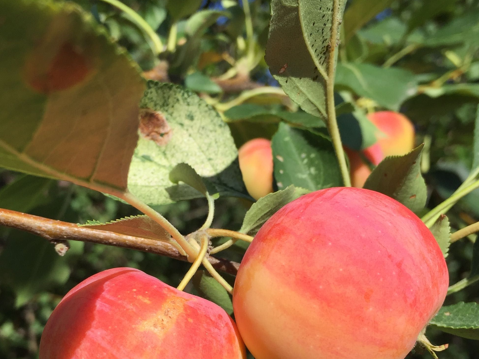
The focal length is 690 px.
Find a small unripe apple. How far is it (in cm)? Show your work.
Position in the image: (339, 290)
Edge pixels: (254, 356), (421, 222)
Size in the image = √((421 - 254)² + (356 - 222)²) = 214 px
Actual size ≈ 4.3 cm
Depth = focal length · actual size / size in the image = 690 · 4.3 / 214 = 13.9 cm
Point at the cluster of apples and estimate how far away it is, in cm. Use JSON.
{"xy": [284, 318], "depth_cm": 13.7}
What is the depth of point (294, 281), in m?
0.136
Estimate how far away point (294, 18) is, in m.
0.150
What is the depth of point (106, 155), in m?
0.124
